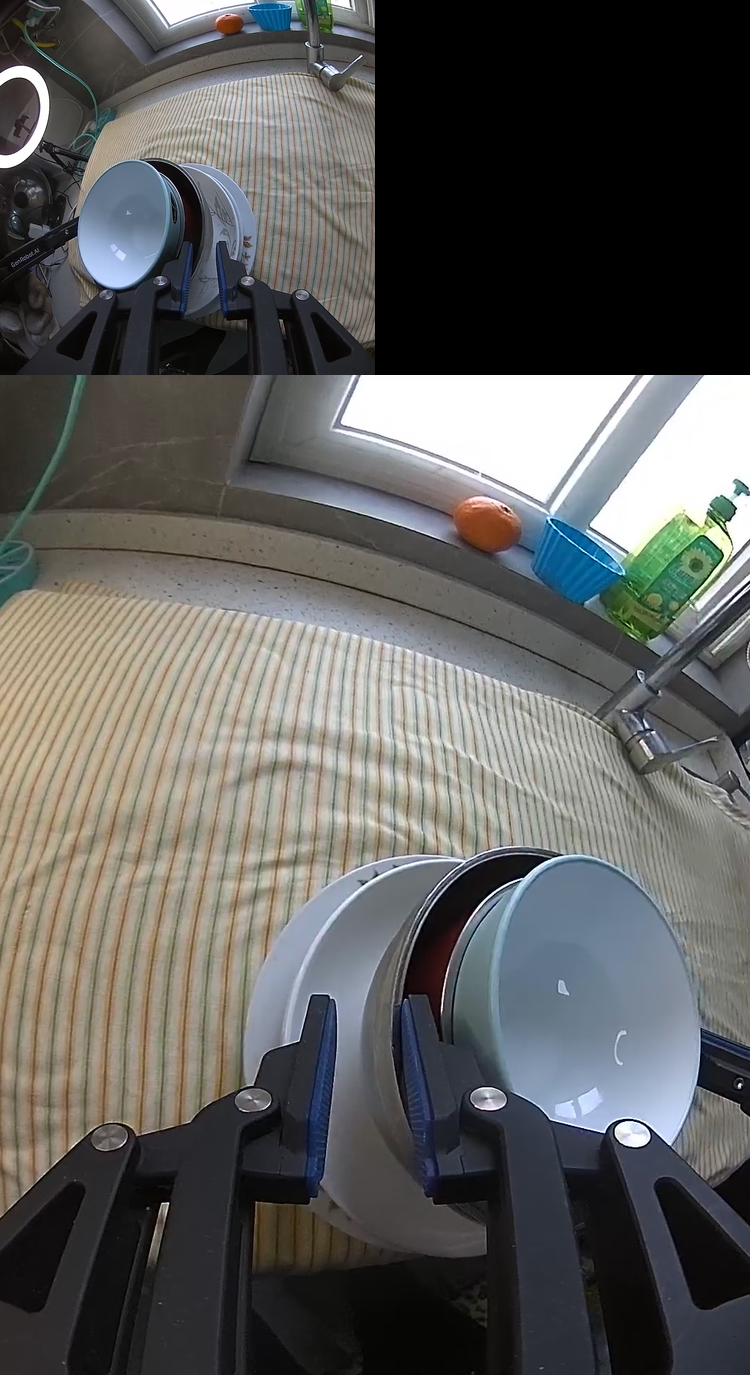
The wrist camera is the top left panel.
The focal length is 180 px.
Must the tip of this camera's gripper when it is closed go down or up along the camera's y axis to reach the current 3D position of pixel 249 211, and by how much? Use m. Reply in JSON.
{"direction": "up", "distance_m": 0.021}

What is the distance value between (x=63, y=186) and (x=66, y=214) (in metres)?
0.162

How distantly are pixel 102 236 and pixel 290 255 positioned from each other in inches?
7.83

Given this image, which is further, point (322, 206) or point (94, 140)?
point (94, 140)

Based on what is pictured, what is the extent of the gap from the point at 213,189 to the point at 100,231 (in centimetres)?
12.7

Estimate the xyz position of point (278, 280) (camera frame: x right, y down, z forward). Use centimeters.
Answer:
(10.1, 10.5, 16.2)

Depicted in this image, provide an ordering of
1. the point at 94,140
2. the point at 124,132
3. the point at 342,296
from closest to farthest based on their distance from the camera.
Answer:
the point at 342,296 < the point at 124,132 < the point at 94,140

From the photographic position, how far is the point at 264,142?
0.232 metres

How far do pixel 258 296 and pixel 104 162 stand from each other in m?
0.438

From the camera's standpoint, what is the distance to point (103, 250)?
14.5 cm

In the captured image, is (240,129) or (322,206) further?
(240,129)

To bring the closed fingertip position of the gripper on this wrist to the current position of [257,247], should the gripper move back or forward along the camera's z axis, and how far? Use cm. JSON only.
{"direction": "forward", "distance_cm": 6.3}

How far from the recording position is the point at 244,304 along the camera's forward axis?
60mm

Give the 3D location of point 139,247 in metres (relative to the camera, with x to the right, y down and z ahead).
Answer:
(-0.043, 0.051, 0.144)

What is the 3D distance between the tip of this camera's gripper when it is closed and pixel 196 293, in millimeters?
77

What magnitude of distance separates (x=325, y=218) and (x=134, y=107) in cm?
58.2

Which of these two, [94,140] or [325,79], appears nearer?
[325,79]

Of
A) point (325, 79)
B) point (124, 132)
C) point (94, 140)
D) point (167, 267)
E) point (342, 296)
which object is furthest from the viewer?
point (94, 140)

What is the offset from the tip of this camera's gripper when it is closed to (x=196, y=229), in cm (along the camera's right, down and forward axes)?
(-0.6, -1.6, 0.1)

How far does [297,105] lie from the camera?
226 mm

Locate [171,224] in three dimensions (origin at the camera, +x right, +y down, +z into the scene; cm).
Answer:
(-1.0, 2.2, 10.7)

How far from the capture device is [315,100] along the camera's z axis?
212 millimetres

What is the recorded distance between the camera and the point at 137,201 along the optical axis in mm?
150

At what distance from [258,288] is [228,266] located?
2.3 centimetres

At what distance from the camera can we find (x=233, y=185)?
0.667 ft

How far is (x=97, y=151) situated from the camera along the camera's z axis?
0.456 meters

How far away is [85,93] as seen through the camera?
56.1cm
